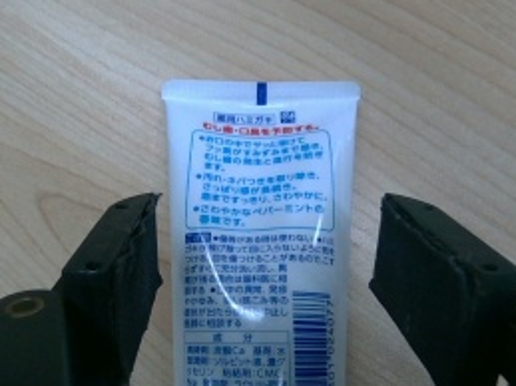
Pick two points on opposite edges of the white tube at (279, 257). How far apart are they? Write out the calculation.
True span: about 4.7 cm
Opposite edges: (172, 257), (347, 257)
Apparent span = 347 - 172 = 175 px
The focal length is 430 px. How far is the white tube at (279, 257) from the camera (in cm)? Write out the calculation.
Depth = focal length * true span / apparent span = 430 * 4.7 / 175 = 11.5 cm
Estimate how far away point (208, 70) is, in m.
0.14
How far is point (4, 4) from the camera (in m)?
0.15
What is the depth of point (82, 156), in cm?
14.0
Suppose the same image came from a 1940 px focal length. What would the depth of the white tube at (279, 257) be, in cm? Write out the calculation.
Depth = focal length * true span / apparent span = 1940 * 4.7 / 175 = 52.1 cm
